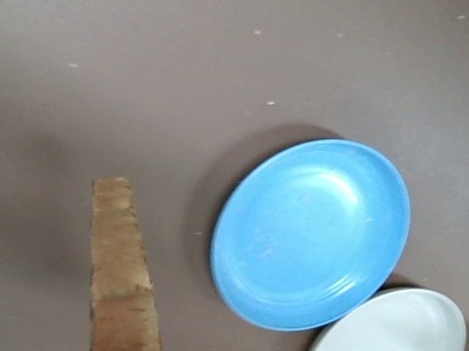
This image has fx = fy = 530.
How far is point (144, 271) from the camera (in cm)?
15.1
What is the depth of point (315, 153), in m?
0.472
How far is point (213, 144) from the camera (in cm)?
45.8
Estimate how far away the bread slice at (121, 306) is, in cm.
14.5
